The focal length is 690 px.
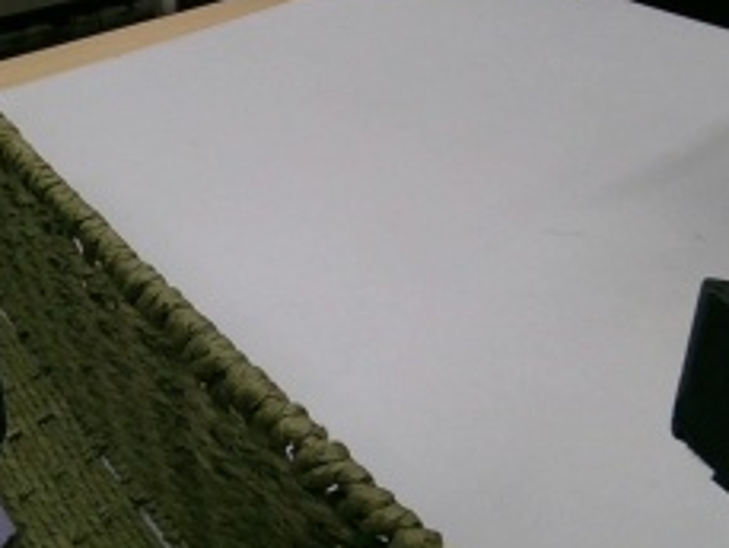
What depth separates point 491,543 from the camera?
0.736ft

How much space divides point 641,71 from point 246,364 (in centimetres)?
47.9

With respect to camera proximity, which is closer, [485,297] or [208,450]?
[208,450]

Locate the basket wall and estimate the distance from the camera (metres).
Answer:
[249,399], 0.112 metres

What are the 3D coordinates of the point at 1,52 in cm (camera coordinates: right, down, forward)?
(-104.7, -64.0, 189.6)

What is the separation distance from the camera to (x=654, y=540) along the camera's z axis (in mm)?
232

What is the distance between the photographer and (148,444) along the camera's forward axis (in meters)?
0.182

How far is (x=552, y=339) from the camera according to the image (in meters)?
0.299

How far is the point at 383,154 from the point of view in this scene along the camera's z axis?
1.331ft

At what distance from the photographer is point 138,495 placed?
0.705ft

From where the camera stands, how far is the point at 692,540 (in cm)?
23.3

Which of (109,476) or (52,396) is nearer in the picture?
(109,476)

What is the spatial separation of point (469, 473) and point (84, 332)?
13.9 centimetres

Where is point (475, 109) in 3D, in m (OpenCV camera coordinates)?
(0.069, -0.105, 0.455)

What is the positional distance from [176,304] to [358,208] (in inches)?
9.51

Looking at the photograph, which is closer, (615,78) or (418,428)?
(418,428)

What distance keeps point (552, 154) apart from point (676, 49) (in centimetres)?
20.7

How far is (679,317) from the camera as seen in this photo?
1.036ft
